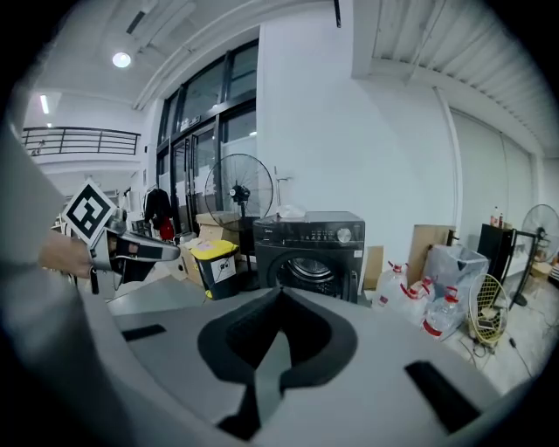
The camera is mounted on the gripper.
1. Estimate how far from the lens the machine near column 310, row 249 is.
65.1 cm
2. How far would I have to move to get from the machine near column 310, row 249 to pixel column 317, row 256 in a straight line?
5.1 cm
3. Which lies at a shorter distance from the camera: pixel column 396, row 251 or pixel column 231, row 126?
pixel column 396, row 251
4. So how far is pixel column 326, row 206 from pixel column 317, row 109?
108.2 cm
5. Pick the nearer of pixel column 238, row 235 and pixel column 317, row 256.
pixel column 317, row 256
